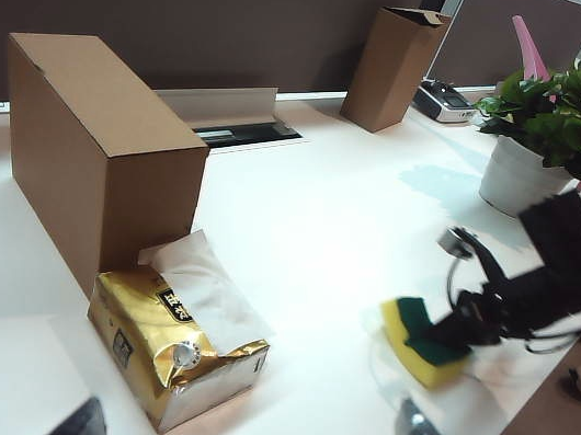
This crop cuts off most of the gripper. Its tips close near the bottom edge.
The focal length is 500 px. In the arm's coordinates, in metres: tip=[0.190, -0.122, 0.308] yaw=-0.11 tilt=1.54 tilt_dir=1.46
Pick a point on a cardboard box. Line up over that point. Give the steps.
Cardboard box: at (109, 163)
Going straight down, the gripper lands: below the image
Gap right in the image ≈ -0.115 m
Gap up in the image ≈ 0.283 m
Image right, in the arm's axes = (cos(yaw), sin(yaw)) = (cos(-0.11), sin(-0.11)) = (0.994, -0.110)
Image up, in the arm's axes = (-sin(yaw), cos(yaw)) = (0.110, 0.994)
Move = gap right × image right + gap up × image up = -0.115 × (0.994, -0.110) + 0.283 × (0.110, 0.994) = (-0.083, 0.294) m
Goal = tip + move = (0.190, -0.122) + (-0.083, 0.294) = (0.107, 0.172) m
Distance to move = √((-0.083)² + 0.294²) = 0.305 m
Lined up already (within 0.02 m)? 0.305 ≥ 0.02, so no
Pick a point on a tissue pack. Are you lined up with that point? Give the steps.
Tissue pack: at (172, 368)
Going straight down, the gripper lands: below the image
Gap right in the image ≈ -0.035 m
Gap up in the image ≈ 0.203 m
Image right, in the arm's axes = (cos(yaw), sin(yaw)) = (cos(-0.11), sin(-0.11)) = (0.994, -0.110)
Image up, in the arm's axes = (-sin(yaw), cos(yaw)) = (0.110, 0.994)
Move = gap right × image right + gap up × image up = -0.035 × (0.994, -0.110) + 0.203 × (0.110, 0.994) = (-0.012, 0.206) m
Goal = tip + move = (0.190, -0.122) + (-0.012, 0.206) = (0.178, 0.084) m
Distance to move = √((-0.012)² + 0.206²) = 0.206 m
Lined up (within 0.02 m)? 0.206 ≥ 0.02, so no
